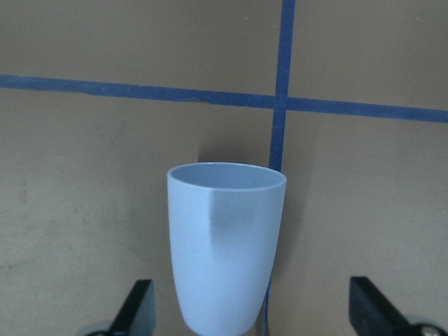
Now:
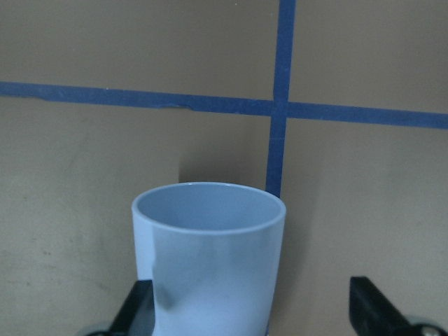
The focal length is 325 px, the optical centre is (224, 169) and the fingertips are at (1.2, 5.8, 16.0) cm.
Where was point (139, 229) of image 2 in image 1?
[174, 191]
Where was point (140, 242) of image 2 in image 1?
[176, 202]
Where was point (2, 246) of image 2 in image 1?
[50, 215]
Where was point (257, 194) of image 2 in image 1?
[263, 171]
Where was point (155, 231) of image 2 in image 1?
[188, 191]
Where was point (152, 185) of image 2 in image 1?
[178, 164]
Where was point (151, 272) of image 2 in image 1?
[183, 225]
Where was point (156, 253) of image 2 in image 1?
[189, 209]
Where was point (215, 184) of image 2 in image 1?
[229, 164]
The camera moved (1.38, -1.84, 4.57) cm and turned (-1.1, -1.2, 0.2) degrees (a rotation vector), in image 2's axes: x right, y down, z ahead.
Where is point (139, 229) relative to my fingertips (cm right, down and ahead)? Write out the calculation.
In image 1: (174, 191)
Lens distortion: small
With the camera's turn undone = (174, 191) rotated by (1.1, 1.2, -0.2) degrees = (181, 185)
Shift in y = 185 − 229 = -44 px
Pixels from centre = 185 − 169 = 16 px
Depth = (focal length × move down − pixels from centre × move ahead) / shift = (325 × (-1.84) − 16 × 4.57) / (-44) = (-598 − 73.12) / (-44) = -671.12 / (-44) = 15.3 cm
Right of the camera = (x − centre x) × depth / focal length = (139 − 224) × 15.3 / 325 = -4.0 cm
Down from the camera = (y − centre y) × depth / focal length = (229 − 169) × 15.3 / 325 = 2.8 cm
Offset = (right, down, depth) − fingertips = (-4.0, 2.8, 15.3) − (1.2, 5.8, 16.0) = (-5.2, -3.0, -0.7) cm
Would the fingertips close on that exact spot? no
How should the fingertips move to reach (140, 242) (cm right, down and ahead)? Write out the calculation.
In image 1: (176, 202)
Lens distortion: small
With the camera's turn undone = (176, 202) rotated by (1.1, 1.2, -0.2) degrees = (183, 196)
Shift in y = 196 − 242 = -46 px
Pixels from centre = 196 − 169 = 27 px
Depth = (focal length × move down − pixels from centre × move ahead) / shift = (325 × (-1.84) − 27 × 4.57) / (-46) = (-598 − 123.39) / (-46) = -721.39 / (-46) = 15.7 cm
Right of the camera = (x − centre x) × depth / focal length = (140 − 224) × 15.7 / 325 = -4.1 cm
Down from the camera = (y − centre y) × depth / focal length = (242 − 169) × 15.7 / 325 = 3.5 cm
Offset = (right, down, depth) − fingertips = (-4.1, 3.5, 15.7) − (1.2, 5.8, 16.0) = (-5.3, -2.3, -0.3) cm
Would the fingertips close on that exact spot? no
